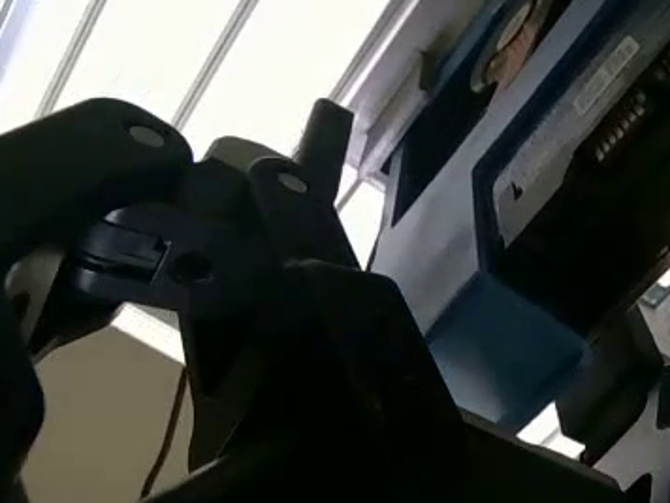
<question>is the surface at (633, 93) closer than 2 inches to the camera
A: Yes B: No</question>
<answer>B</answer>
<question>I need the depth offset of the surface at (486, 151) relative to the surface at (488, 383), please.
A: 1.4 inches B: 1.0 inches</question>
<answer>B</answer>
<question>How far is the surface at (324, 61) from where the picture was taken?
A: 9.8 inches B: 4.9 inches</question>
<answer>A</answer>
<question>depth from camera for the surface at (247, 238)
A: 2.0 inches B: 7.9 inches C: 15.8 inches D: 4.0 inches</question>
<answer>D</answer>
<question>Tell me the distance from the camera to the surface at (343, 89).
A: 16.4 inches B: 6.0 inches C: 9.9 inches</question>
<answer>C</answer>
<question>How far does the surface at (524, 421) lie from the point of view of this shot?
A: 4.3 inches B: 2.5 inches</question>
<answer>A</answer>
